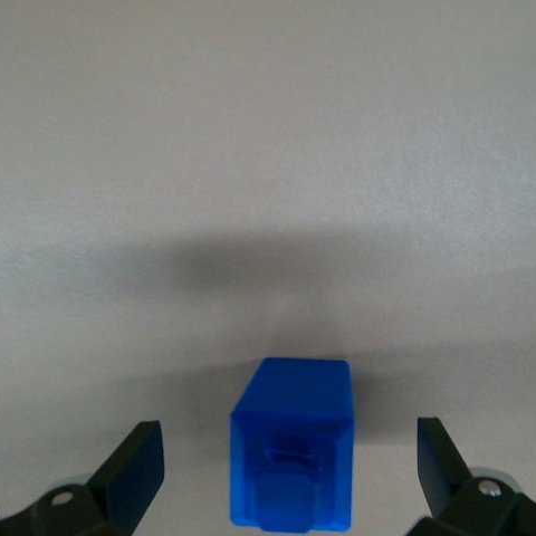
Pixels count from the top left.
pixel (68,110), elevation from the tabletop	0cm
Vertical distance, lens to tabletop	22cm
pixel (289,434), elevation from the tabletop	7cm
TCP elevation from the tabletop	7cm
